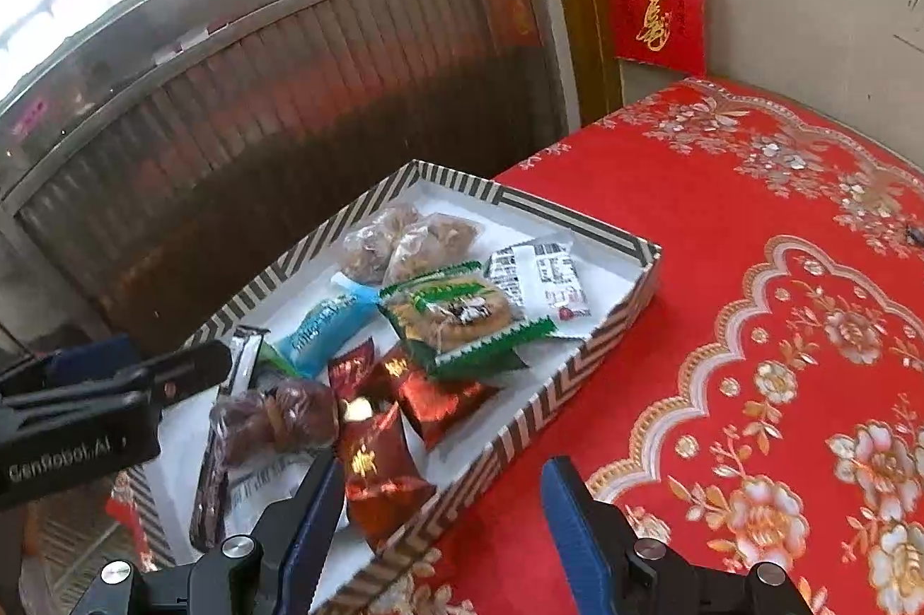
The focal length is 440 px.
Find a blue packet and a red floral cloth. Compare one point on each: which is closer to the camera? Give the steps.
Blue packet: pixel (334, 321), depth ≈ 26.7 cm
Red floral cloth: pixel (801, 404), depth ≈ 17.5 cm
Comparison: 17.5 < 26.7
Answer: red floral cloth
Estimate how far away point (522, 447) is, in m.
0.20
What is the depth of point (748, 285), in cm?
22.6
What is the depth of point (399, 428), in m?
0.20
